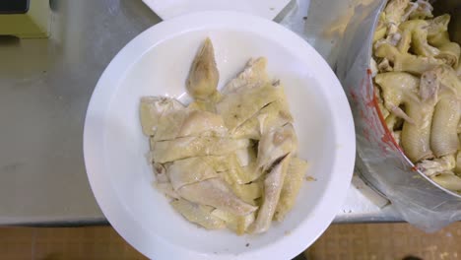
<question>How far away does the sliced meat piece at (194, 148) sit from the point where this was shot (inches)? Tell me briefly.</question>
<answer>The estimated depth of the sliced meat piece at (194, 148) from the camera is 24.8 in.</answer>
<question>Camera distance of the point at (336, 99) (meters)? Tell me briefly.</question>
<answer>Along the camera's viewing axis, the point at (336, 99) is 0.632 m out.</answer>
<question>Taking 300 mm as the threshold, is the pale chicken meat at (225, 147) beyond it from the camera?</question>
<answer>Yep</answer>
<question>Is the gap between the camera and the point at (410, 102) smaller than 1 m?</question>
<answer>Yep</answer>
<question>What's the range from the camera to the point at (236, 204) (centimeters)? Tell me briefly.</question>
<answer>The point at (236, 204) lies at roughly 60.4 cm from the camera.</answer>
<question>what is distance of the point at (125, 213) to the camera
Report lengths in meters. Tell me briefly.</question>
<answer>Looking through the camera, the point at (125, 213) is about 0.596 m away.</answer>
